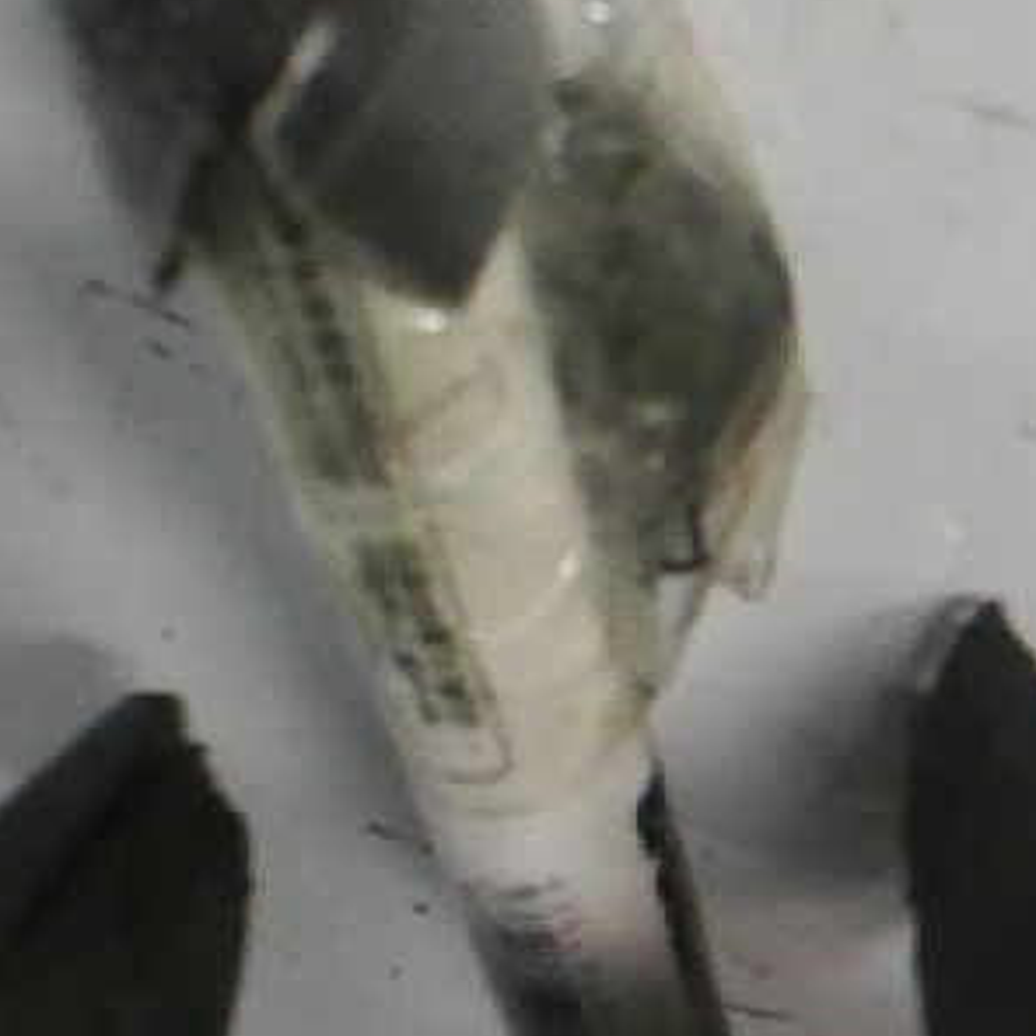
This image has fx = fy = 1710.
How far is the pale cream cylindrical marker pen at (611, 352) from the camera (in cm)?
9.7
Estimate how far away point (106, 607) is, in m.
0.13
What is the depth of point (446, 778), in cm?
9.8
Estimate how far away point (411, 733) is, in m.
0.10
